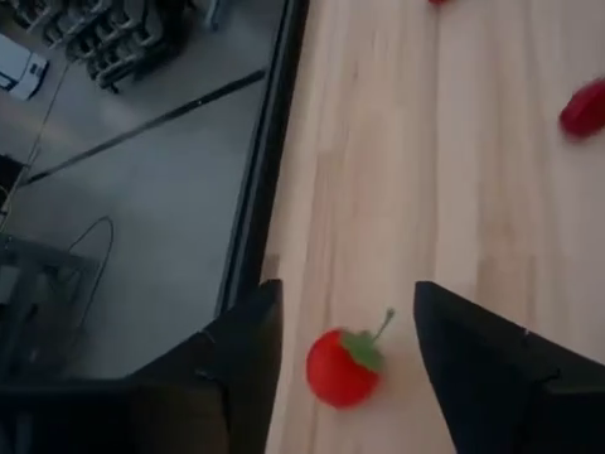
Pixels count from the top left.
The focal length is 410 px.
Q1. what in-plane offset gets the end effector aligned with the red fruit at (x=594, y=107) in the wrist cam view
Use millimetres.
A1. Right: 121 mm / up: 45 mm

Q2. Is the closest approach of the TCP's axis to the strawberry at (x=344, y=358) within 40 mm?
A2. No

Q3. Along the gripper's pointing direction, would the red fruit at (x=594, y=107) lie beyond a 60 mm advance?
A3. Yes

Q4. For this image, determine the depth of the strawberry at (x=344, y=358). Use millimetres.
A4. 205 mm

